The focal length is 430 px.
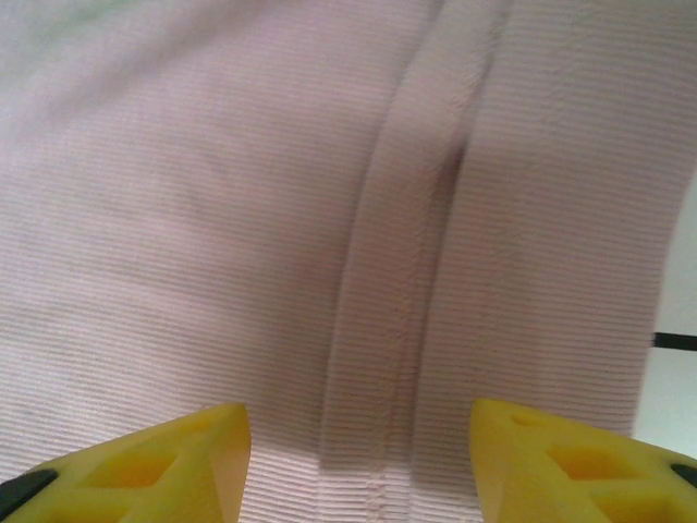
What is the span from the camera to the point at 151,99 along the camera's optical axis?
115 mm

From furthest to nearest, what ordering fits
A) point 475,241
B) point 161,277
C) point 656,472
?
point 161,277 > point 475,241 > point 656,472

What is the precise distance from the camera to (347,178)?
4.34 inches

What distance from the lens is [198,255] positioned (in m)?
0.113

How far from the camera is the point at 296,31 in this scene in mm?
113

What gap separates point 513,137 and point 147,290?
99 millimetres

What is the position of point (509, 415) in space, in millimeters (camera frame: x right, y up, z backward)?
(30, -28, -80)

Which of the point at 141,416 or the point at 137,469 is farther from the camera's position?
the point at 141,416

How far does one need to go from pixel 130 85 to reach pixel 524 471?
0.419ft

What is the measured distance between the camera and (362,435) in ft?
0.332

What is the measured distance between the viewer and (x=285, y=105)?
11.3 centimetres

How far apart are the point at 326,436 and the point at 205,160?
77mm

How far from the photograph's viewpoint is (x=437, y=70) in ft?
0.323

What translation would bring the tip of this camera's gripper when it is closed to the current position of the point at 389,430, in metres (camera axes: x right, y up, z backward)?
(0.008, -0.004, -0.008)

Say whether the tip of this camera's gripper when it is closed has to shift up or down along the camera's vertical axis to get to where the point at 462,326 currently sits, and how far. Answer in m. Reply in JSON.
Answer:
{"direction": "up", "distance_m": 0.021}

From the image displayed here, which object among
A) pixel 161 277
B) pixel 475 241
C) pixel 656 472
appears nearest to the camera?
pixel 656 472

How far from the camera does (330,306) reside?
10.9cm

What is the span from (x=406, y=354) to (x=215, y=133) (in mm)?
76

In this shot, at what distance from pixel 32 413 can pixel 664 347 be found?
171 millimetres

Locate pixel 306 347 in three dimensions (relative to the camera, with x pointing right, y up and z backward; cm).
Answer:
(-1.1, -2.1, -10.9)

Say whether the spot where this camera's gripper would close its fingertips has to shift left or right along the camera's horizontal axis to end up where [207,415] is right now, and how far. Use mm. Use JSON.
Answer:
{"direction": "left", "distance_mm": 29}

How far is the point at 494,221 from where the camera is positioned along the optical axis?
0.306 ft

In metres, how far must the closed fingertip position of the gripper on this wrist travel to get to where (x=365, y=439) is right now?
0.011

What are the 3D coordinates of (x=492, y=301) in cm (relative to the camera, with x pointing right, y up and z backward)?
(3.1, -0.8, -9.3)

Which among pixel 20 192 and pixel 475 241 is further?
pixel 20 192

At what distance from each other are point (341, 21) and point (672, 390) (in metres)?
0.130
